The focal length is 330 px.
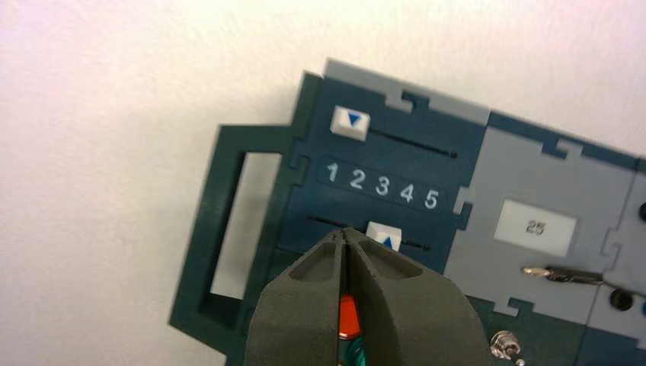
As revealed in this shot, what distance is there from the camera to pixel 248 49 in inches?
10.42

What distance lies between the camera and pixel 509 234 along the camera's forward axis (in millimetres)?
198

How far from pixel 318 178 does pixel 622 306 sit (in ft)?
0.672

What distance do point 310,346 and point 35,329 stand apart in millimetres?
315

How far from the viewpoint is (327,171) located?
0.186 m

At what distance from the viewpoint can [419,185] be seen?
191 millimetres

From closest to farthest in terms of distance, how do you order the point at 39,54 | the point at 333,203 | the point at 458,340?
1. the point at 458,340
2. the point at 333,203
3. the point at 39,54

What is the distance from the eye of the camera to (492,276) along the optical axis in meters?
0.199

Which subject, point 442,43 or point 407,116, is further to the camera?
point 442,43

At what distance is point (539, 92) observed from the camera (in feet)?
0.931

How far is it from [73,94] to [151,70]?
0.207 ft

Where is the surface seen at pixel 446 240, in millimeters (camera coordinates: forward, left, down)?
(195, -73, 32)

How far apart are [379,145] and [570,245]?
0.136 m

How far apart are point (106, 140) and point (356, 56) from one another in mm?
212

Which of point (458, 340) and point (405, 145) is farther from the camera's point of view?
point (405, 145)

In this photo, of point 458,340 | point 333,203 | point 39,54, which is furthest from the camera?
point 39,54

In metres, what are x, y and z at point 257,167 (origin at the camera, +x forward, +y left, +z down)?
(0.271, 0.053, -0.015)

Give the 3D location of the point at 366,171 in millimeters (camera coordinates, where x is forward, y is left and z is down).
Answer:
(188, -25, -8)

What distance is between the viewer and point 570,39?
0.927ft

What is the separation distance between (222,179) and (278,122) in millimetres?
102

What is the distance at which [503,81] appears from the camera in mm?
281

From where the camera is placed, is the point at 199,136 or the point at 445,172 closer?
the point at 445,172

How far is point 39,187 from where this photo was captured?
0.852ft
